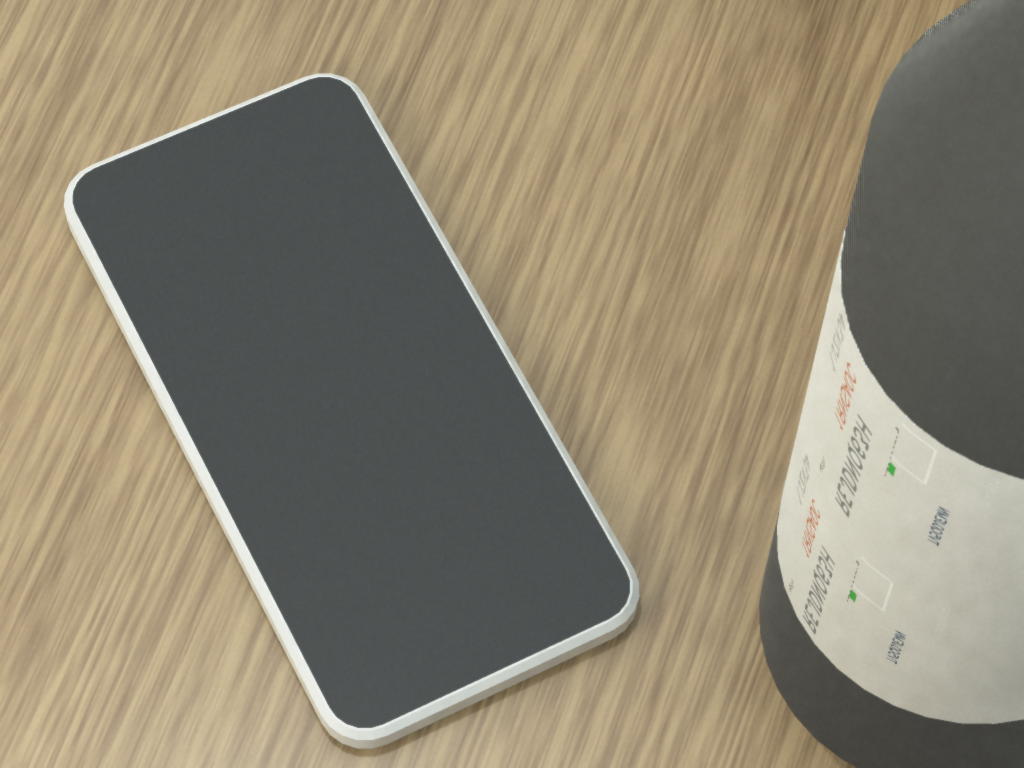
Question: Which is the more faraway one, point (1021, 614) or point (797, 376)?
Answer: point (797, 376)

Question: Is the camera closer to point (982, 90) than to point (742, 740)? Write 1 for yes and 0 for no.
Answer: 1

Question: What is the distance between the camera and the phone at (350, 410)? (in mm) Number only.
Answer: 682

Question: Which of point (798, 434) and point (216, 266) is the camera farther from?
Answer: point (216, 266)

Question: what is distance of point (955, 614) to the camera
(in mm) Number only.
Answer: 574

Question: Give an estimate of the distance between the phone at (350, 410) and point (216, 266). (in mm) Number only.
Answer: 46

Question: What's the spatial distance between point (982, 90) and point (955, 614)? (in mm) Number only.
Answer: 131

